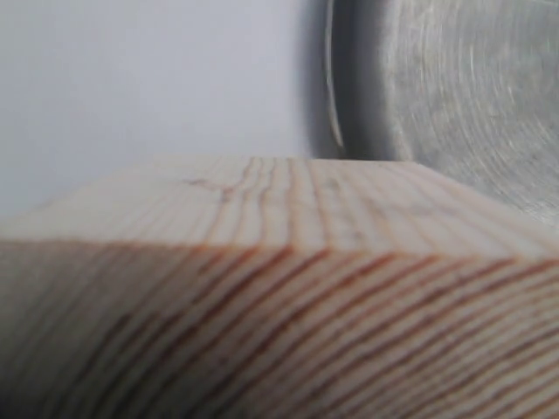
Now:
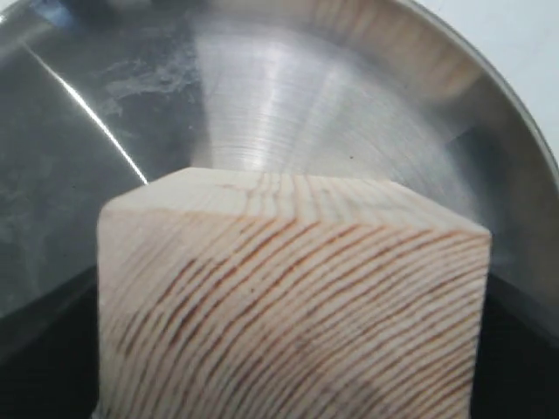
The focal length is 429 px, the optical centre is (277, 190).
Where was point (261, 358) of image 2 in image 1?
out of view
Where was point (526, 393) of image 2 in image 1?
on the gripper
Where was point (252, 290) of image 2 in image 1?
moved
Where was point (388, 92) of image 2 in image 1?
out of view
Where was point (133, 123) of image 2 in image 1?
out of view
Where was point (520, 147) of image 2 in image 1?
out of view
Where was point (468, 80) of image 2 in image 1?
out of view
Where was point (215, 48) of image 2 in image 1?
out of view
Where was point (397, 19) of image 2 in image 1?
out of view
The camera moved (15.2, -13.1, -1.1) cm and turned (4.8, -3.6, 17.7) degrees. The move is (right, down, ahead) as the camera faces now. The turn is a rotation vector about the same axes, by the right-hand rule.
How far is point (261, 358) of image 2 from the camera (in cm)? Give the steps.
In image 1: out of view, so can't triangulate
Estimated depth ≈ 8.8 cm
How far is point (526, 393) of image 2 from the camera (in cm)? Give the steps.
In image 1: it moves with the camera, so can't triangulate
Estimated depth ≈ 7.4 cm
